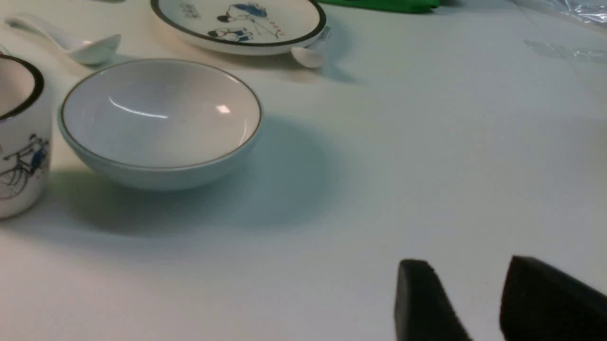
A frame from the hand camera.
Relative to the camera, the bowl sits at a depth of 0.346m.
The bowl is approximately 0.123m in width.
